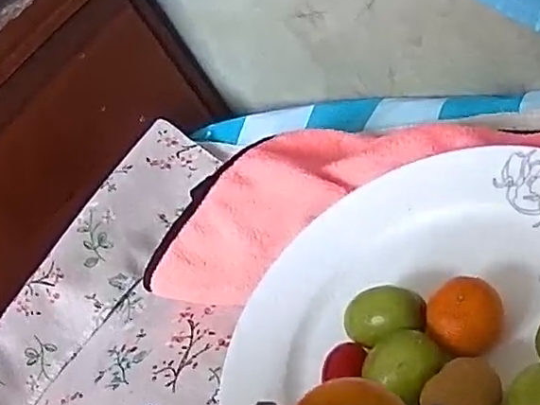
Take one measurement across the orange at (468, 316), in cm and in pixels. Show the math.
Real size ≈ 3.0 cm
Endpoints: (426, 316), (503, 316)
Apparent size = 503 − 426 = 77 px
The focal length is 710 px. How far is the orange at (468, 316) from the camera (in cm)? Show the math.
Distance from the camera = focal length × real size / apparent size = 710 × 3.0 / 77 = 27.7 cm
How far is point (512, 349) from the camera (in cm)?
27.1
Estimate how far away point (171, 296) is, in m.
0.39
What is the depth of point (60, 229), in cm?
47.2
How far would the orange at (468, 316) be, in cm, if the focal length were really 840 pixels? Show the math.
Distance from the camera = focal length × real size / apparent size = 840 × 3.0 / 77 = 32.7 cm
